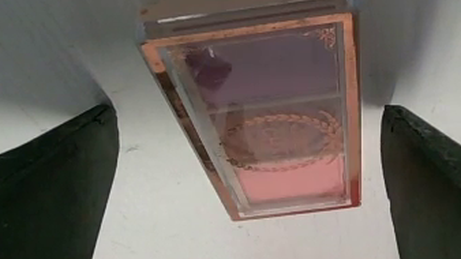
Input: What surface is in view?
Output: A plain whitish-grey surface
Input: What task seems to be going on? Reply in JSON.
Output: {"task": "grasping or placing a small makeup palette"}
Input: please estimate depth for the palette at (270, 113)
Output: 13.5 cm
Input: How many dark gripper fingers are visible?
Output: Two
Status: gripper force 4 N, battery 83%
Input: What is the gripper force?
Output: The gripper force is 4 N.
